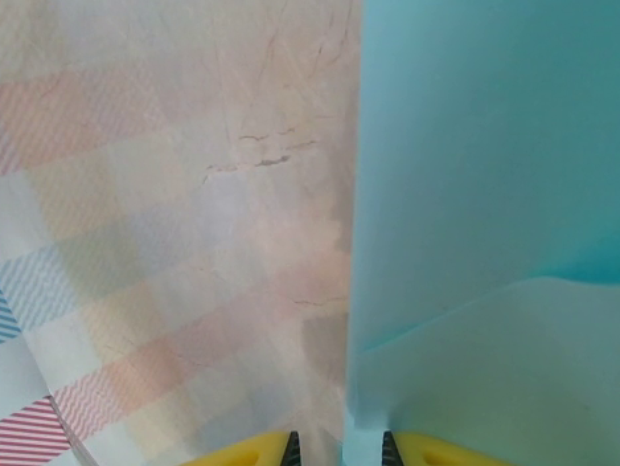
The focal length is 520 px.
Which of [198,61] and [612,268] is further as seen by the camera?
[198,61]

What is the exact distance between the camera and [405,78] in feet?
0.20

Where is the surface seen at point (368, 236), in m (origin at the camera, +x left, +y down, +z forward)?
(-0.009, 0.001, 0.078)

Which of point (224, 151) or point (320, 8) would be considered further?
point (224, 151)

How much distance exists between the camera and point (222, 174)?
10.4cm

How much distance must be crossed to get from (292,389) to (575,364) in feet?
0.23

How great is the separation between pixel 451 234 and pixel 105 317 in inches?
7.88

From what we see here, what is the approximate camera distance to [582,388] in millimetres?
59

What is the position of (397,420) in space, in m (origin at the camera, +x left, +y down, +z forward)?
(-0.016, 0.033, 0.090)

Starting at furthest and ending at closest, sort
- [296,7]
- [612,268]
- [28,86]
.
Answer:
[28,86]
[296,7]
[612,268]

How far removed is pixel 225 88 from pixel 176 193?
3.9cm

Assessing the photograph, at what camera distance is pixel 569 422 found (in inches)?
2.44

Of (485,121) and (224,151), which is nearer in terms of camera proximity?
(485,121)

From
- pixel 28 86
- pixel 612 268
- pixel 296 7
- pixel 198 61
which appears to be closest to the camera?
pixel 612 268

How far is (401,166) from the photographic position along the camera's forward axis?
68 millimetres

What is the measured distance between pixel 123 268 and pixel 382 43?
5.61 inches

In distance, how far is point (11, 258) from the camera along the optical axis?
0.39 metres

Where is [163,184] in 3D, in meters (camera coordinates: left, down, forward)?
(0.035, -0.012, 0.128)

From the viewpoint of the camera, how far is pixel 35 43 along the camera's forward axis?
0.16 meters

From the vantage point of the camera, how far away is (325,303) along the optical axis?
3.68 inches

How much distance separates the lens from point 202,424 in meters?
0.18

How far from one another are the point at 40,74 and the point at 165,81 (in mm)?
84

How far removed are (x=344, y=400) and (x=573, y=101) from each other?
0.07 metres
